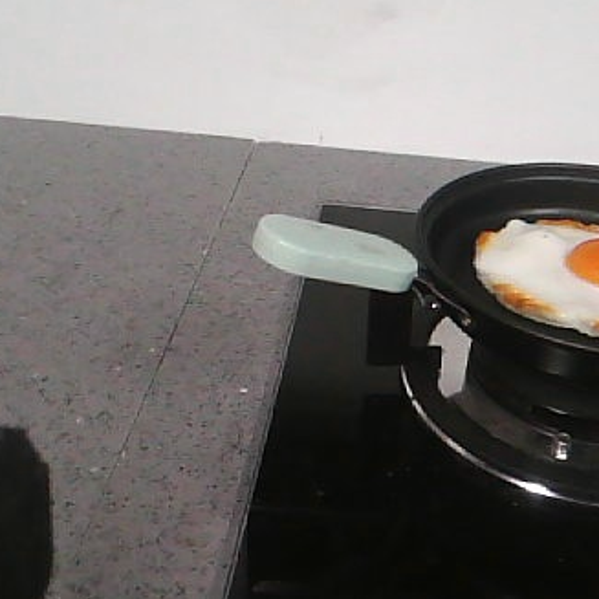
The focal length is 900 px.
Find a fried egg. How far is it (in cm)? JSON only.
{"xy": [590, 281], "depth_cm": 39.4}
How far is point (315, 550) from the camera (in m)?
0.353
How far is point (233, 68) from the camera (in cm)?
65.2
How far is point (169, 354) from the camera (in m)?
0.453
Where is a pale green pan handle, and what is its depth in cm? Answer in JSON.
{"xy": [314, 250], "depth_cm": 31.5}
